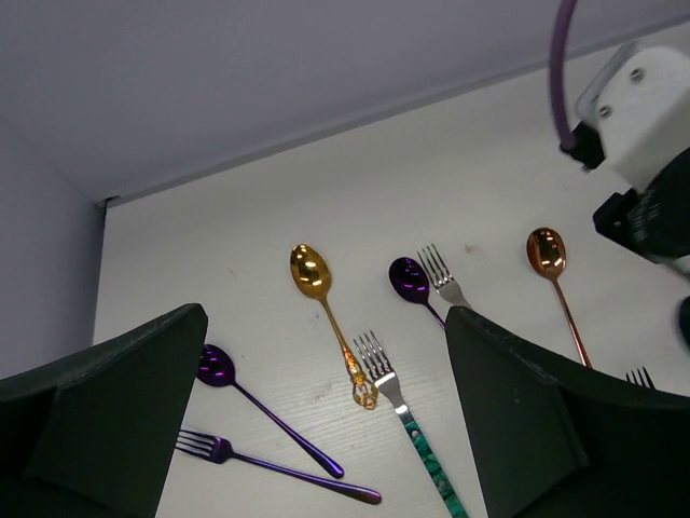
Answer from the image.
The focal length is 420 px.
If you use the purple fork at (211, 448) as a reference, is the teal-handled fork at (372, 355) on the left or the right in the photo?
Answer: right
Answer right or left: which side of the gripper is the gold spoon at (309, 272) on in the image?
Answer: left
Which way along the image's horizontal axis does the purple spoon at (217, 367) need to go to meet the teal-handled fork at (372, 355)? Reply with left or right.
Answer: right
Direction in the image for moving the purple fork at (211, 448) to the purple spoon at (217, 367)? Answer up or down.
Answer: up
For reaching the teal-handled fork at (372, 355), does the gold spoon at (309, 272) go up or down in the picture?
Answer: down
